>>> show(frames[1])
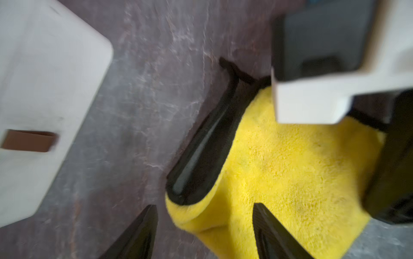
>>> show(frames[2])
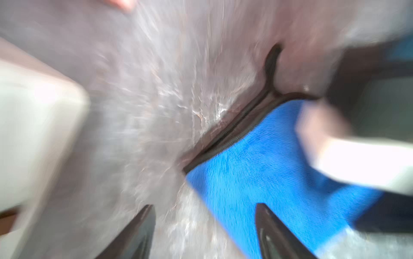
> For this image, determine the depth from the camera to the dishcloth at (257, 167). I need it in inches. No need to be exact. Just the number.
7
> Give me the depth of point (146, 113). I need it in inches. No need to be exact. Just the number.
7
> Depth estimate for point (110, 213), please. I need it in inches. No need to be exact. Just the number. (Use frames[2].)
7
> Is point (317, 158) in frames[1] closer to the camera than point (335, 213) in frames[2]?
yes
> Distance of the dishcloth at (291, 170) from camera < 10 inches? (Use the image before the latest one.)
yes
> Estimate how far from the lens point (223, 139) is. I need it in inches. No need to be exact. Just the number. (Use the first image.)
6
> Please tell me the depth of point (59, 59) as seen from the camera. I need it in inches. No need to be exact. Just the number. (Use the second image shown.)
7
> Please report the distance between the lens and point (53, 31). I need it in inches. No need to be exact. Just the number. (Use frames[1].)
5
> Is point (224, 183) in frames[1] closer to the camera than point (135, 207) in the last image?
yes
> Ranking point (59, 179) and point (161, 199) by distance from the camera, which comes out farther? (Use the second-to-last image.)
point (59, 179)
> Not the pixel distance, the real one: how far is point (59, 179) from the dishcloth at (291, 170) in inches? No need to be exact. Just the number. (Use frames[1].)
12
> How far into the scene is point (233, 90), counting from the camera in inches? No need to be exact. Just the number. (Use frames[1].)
6
